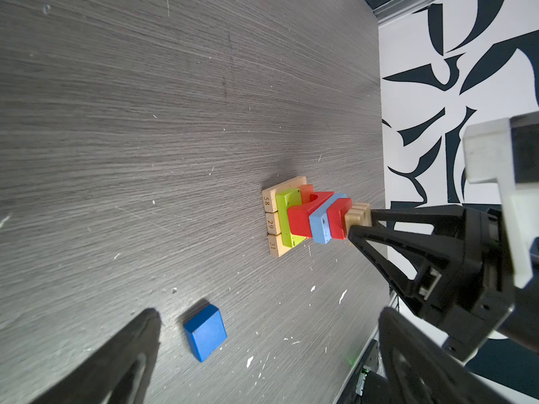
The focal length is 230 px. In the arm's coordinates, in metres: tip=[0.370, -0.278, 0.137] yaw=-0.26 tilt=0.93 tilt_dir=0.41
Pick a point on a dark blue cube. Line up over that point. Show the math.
Dark blue cube: pixel (205, 331)
Where the gripper would land: (152, 270)
Error right in the picture ≈ 0.039 m
Error up in the picture ≈ -0.054 m
Picture right, in the arm's axes = (cos(yaw), sin(yaw)) = (cos(-0.26), sin(-0.26)) = (0.966, -0.257)
Picture up, in the arm's axes = (-sin(yaw), cos(yaw)) = (0.257, 0.966)
Move = error right × picture right + error up × picture up = 0.039 × (0.966, -0.257) + (-0.054) × (0.257, 0.966) = (0.024, -0.062) m
Target = tip + move = (0.370, -0.278) + (0.024, -0.062) = (0.394, -0.340) m
Distance to move = √(0.024² + (-0.062)²) = 0.066 m
Lined up to begin with (within 0.02 m)? 0.066 ≥ 0.02, so no
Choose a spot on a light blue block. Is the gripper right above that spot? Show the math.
Light blue block: pixel (320, 225)
Where the gripper would land: (152, 270)
Error right in the picture ≈ 0.128 m
Error up in the picture ≈ 0.029 m
Picture right, in the arm's axes = (cos(yaw), sin(yaw)) = (cos(-0.26), sin(-0.26)) = (0.966, -0.257)
Picture up, in the arm's axes = (-sin(yaw), cos(yaw)) = (0.257, 0.966)
Move = error right × picture right + error up × picture up = 0.128 × (0.966, -0.257) + 0.029 × (0.257, 0.966) = (0.131, -0.005) m
Target = tip + move = (0.370, -0.278) + (0.131, -0.005) = (0.501, -0.283) m
Distance to move = √(0.131² + (-0.005)²) = 0.131 m
Lined up (within 0.02 m)? 0.131 ≥ 0.02, so no
